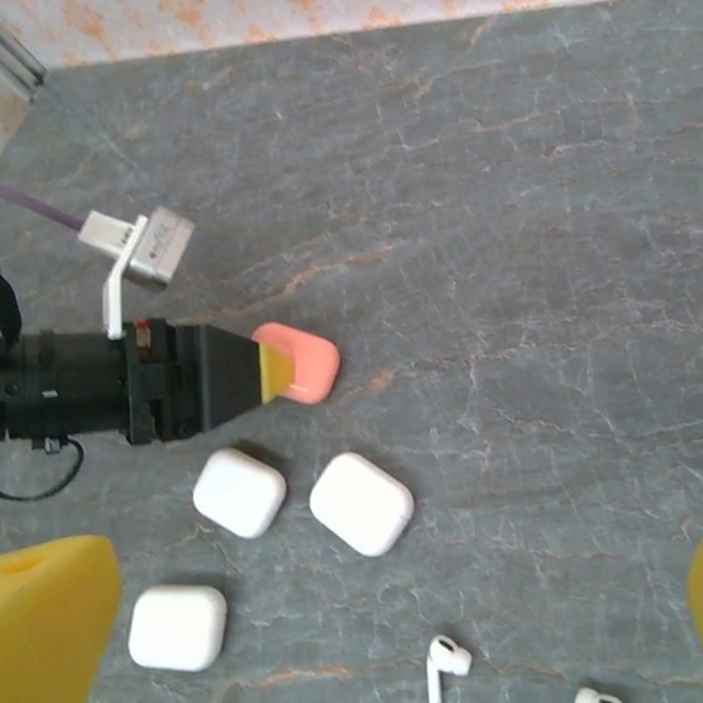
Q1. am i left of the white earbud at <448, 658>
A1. yes

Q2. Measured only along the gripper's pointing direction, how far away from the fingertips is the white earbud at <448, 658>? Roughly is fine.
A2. 119 millimeters

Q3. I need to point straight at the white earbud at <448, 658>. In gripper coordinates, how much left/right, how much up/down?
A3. right by 23 millimeters; down by 192 millimeters

